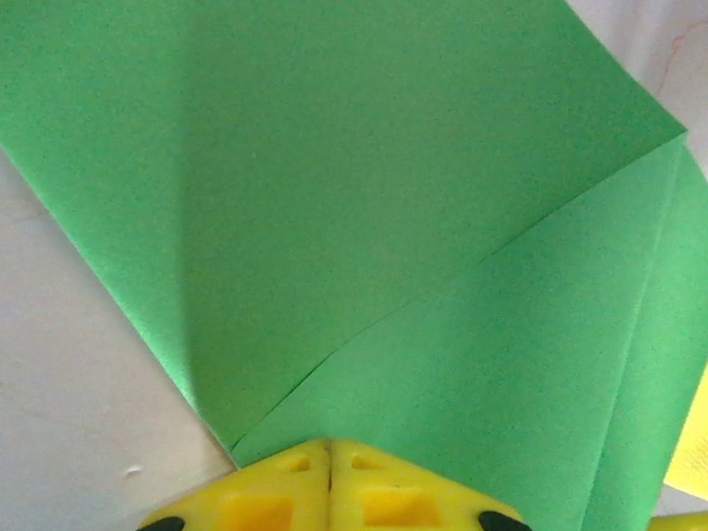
1. Distance, please: fingertips to the green sheet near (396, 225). Measure in cm. Format: JSON
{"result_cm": 4.9}
